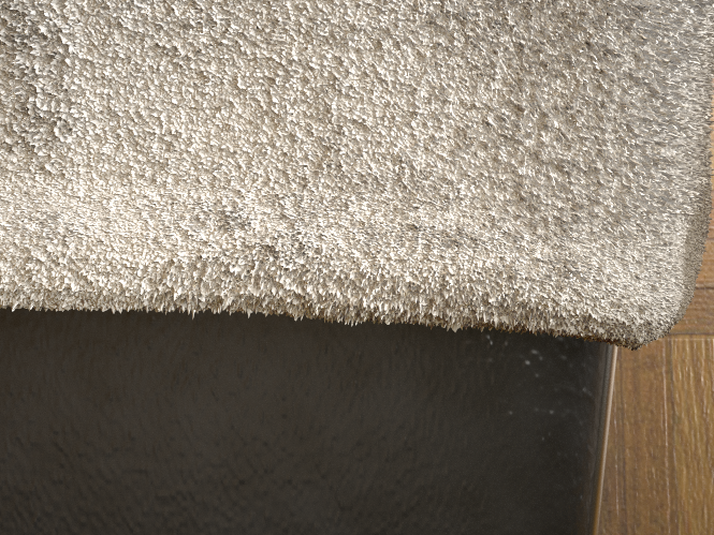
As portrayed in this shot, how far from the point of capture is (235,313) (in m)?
0.34

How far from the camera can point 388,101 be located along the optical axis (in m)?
0.30

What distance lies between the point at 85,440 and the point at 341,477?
10 cm

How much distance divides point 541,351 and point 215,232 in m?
0.13

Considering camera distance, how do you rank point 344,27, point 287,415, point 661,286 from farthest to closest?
point 287,415 → point 661,286 → point 344,27

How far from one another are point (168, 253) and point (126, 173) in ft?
0.10

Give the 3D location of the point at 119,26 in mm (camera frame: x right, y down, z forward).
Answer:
(-73, -74, 287)

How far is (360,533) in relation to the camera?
1.22ft

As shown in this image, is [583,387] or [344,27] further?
[583,387]

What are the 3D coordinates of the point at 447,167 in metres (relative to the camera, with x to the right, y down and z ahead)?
(0.03, -0.03, 0.30)

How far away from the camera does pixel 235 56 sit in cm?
29

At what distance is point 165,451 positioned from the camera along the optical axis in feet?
1.17

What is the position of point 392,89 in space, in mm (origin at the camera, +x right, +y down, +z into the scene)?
(11, -56, 297)

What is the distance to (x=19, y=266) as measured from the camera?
0.99 ft

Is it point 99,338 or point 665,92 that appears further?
point 99,338

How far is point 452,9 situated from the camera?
11.5 inches

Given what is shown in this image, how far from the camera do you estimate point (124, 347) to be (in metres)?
0.34

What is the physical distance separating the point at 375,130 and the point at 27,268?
12 centimetres

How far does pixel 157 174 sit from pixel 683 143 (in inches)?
6.9

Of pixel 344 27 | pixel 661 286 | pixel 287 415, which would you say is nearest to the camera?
pixel 344 27

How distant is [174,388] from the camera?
13.7 inches

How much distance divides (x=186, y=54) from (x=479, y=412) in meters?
0.17
